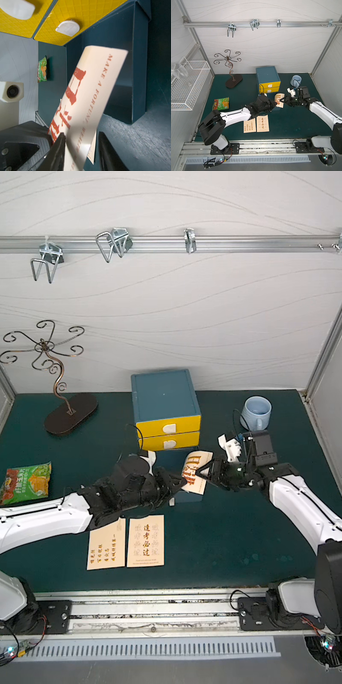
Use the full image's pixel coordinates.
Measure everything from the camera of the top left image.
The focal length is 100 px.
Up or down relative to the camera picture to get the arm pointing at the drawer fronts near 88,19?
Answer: up
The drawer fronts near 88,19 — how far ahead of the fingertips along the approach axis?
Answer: about 12.3 centimeters
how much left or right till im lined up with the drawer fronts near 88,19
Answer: right by 1.4 centimeters
